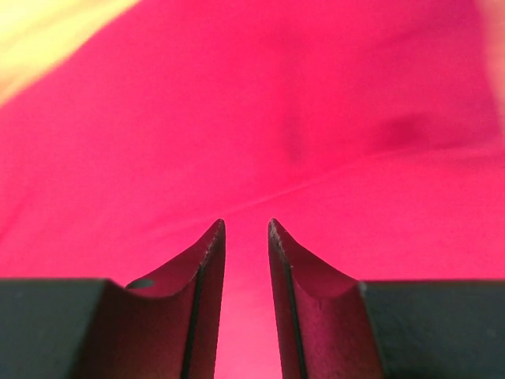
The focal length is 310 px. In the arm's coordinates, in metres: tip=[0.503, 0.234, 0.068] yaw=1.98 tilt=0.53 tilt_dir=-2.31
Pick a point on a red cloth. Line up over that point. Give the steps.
Red cloth: at (339, 118)
Going straight down, the gripper lands at: (263, 195)
Offset right in the image ≈ 0.040 m
Offset up in the image ≈ 0.048 m
Image right, in the arm's axes = (cos(yaw), sin(yaw)) = (cos(1.98), sin(1.98)) = (-0.398, 0.917)
Image up, in the arm's axes = (-sin(yaw), cos(yaw)) = (-0.917, -0.398)
Move = offset right × image right + offset up × image up = 0.040 × (-0.398, 0.917) + 0.048 × (-0.917, -0.398) = (-0.060, 0.018) m
Goal = tip + move = (0.503, 0.234) + (-0.060, 0.018) = (0.443, 0.252) m
Distance to move = √((-0.060)² + 0.018²) = 0.063 m
Lined up before moving (within 0.02 m)? 0.063 ≥ 0.02, so no
